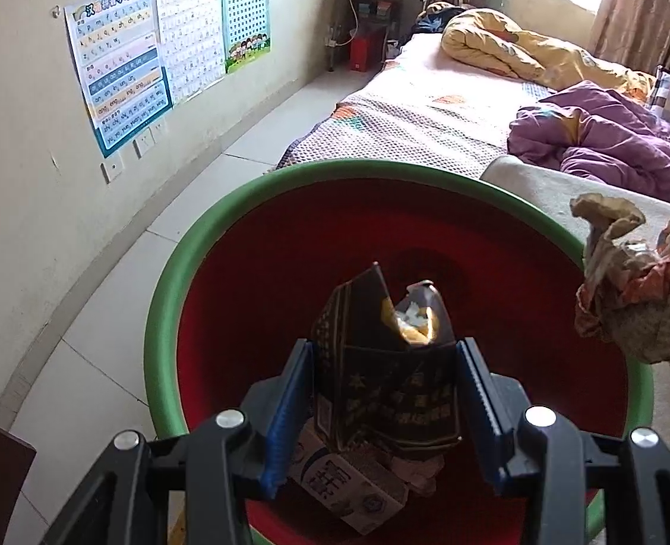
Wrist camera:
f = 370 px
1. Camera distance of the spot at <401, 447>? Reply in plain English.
100 millimeters, roughly.
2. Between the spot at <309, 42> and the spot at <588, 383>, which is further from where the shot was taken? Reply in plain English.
I think the spot at <309, 42>.
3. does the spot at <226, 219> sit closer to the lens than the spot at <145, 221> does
yes
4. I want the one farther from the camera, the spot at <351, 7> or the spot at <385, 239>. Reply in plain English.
The spot at <351, 7> is the more distant one.
